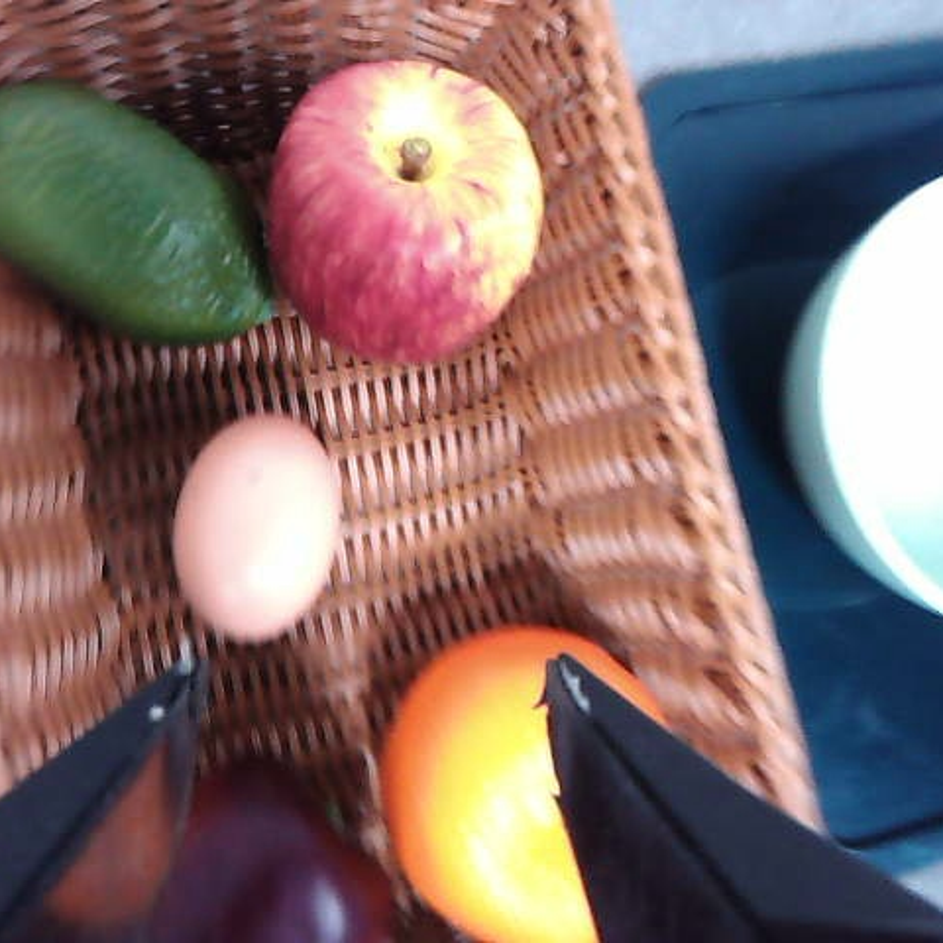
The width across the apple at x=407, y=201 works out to 66 mm.
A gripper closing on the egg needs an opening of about 43 mm.
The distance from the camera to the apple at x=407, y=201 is 204 mm.
